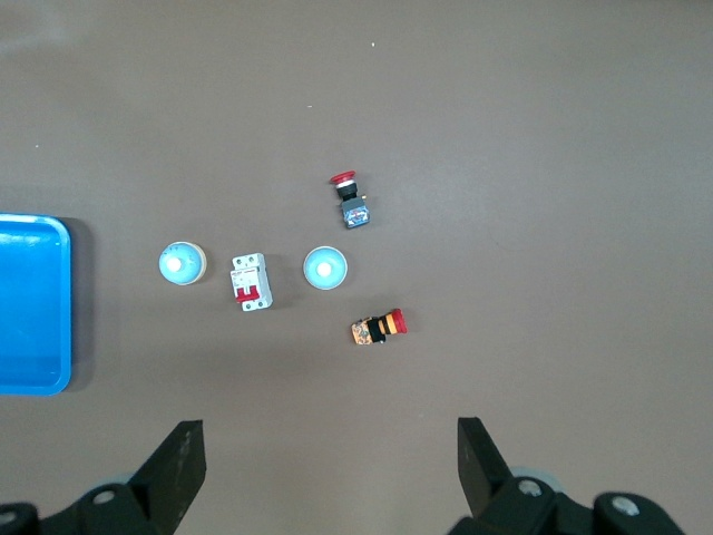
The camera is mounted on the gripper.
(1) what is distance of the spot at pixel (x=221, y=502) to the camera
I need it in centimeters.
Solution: Roughly 67.6 centimeters from the viewpoint.
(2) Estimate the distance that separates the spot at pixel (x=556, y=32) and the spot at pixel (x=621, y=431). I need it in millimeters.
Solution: It's about 616 millimeters.
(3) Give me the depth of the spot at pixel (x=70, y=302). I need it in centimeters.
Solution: 63.5 centimeters from the camera.
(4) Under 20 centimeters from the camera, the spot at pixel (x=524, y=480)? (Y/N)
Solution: Y
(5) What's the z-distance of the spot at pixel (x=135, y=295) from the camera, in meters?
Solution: Roughly 0.648 meters.
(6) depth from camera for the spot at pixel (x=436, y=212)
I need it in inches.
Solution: That's 25.3 inches.
